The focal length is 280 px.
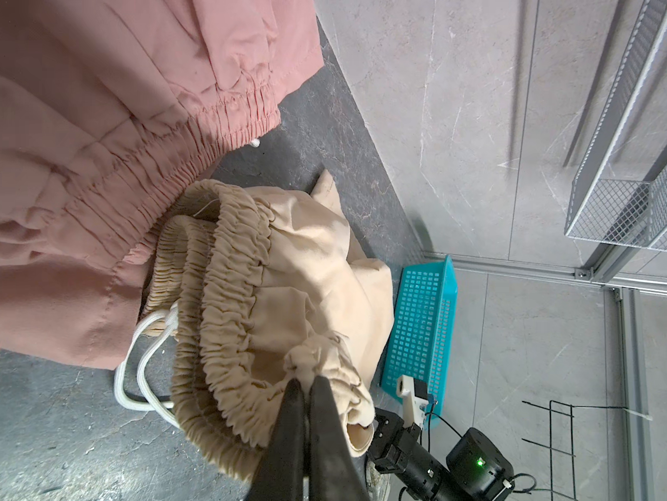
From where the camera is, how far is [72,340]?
124 mm

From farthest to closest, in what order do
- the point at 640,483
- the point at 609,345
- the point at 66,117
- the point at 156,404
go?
the point at 609,345 > the point at 640,483 > the point at 156,404 > the point at 66,117

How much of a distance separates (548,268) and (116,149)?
0.991 meters

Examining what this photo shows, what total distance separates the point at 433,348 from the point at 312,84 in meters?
0.520

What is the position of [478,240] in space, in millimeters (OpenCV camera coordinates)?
(393, -28, 808)

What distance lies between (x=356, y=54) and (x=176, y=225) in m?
0.373

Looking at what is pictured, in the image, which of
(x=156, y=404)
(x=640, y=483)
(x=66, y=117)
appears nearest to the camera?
(x=66, y=117)

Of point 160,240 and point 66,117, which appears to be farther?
point 160,240

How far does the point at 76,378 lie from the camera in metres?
0.161

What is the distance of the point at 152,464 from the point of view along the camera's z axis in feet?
0.687

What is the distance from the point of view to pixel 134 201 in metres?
0.120

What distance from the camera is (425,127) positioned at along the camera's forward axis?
0.487 metres

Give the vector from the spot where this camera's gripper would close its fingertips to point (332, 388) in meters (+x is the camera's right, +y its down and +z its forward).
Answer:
(0.009, -0.002, 0.004)

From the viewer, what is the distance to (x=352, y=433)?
0.121 meters

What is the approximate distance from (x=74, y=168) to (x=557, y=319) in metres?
1.003

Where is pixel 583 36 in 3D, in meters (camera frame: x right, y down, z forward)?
(0.271, -0.219, 0.323)

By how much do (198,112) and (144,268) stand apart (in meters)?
0.098

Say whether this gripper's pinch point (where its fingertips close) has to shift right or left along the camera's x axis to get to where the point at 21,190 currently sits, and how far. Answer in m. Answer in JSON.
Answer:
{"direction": "left", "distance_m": 0.100}

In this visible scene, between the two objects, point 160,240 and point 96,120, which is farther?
point 160,240

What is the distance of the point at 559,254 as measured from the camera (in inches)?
30.04

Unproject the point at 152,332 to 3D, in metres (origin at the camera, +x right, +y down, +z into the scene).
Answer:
(-0.122, 0.051, 0.178)

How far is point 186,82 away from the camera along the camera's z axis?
129 mm

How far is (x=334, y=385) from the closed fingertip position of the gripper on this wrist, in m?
0.011

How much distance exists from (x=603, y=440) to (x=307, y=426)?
3.021 ft

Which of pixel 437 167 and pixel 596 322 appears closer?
pixel 437 167

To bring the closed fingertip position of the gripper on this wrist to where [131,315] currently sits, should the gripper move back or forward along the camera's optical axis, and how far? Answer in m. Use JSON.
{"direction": "forward", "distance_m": 0.057}

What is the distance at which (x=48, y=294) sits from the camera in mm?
118
